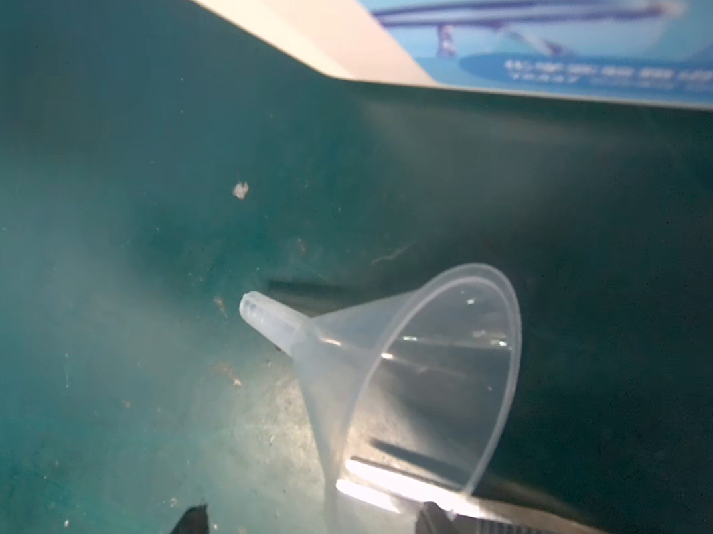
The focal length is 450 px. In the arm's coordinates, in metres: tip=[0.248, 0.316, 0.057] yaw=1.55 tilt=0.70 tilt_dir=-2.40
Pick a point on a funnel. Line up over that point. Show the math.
Funnel: at (407, 365)
Spot straight below the gripper: (370, 458)
Offset right in the picture ≈ 0.011 m
Offset up in the picture ≈ 0.026 m
Picture right, in the arm's axes = (cos(yaw), sin(yaw)) = (cos(1.55), sin(1.55)) = (0.021, 1.000)
Picture up, in the arm's axes = (-sin(yaw), cos(yaw)) = (-1.000, 0.021)
Move = offset right × picture right + offset up × picture up = 0.011 × (0.021, 1.000) + 0.026 × (-1.000, 0.021) = (-0.026, 0.012) m
New position = tip + move = (0.248, 0.316) + (-0.026, 0.012) = (0.222, 0.328) m
Length of the move = √((-0.026)² + 0.012²) = 0.029 m
Lined up before moving (within 0.02 m)? 0.029 ≥ 0.02, so no
